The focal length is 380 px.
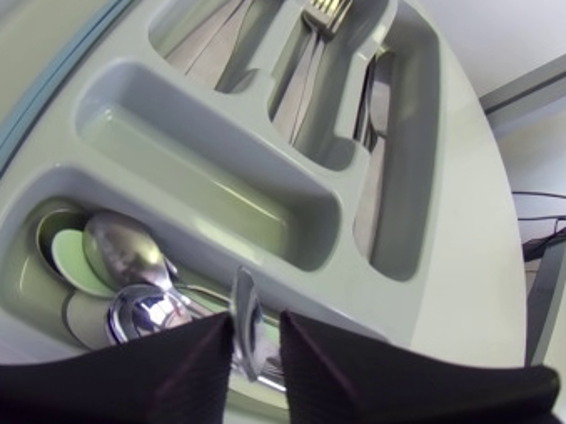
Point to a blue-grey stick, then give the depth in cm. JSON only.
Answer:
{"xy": [45, 90], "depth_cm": 14.9}

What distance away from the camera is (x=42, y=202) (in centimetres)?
12.5

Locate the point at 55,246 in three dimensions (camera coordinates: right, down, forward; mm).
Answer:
(-87, 13, 127)

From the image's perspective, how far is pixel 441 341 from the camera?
27.3cm

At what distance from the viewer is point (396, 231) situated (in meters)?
0.227

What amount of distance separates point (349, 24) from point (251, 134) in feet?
0.616

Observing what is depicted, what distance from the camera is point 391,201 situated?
245 mm

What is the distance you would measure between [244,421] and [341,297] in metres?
0.070

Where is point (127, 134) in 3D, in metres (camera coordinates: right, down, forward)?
(-0.070, -0.036, 0.161)

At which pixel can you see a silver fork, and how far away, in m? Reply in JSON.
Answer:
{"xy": [318, 14], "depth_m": 0.277}

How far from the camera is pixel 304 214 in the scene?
189 millimetres

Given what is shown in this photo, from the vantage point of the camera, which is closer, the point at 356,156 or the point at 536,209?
the point at 356,156

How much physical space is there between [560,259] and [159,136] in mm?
864

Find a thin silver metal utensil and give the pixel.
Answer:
[242,292]

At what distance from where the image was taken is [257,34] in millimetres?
228

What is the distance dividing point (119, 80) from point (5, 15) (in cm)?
9.1

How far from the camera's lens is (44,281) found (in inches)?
5.16

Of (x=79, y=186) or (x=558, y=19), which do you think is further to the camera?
(x=558, y=19)

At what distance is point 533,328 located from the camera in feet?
1.766

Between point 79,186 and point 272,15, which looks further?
point 272,15
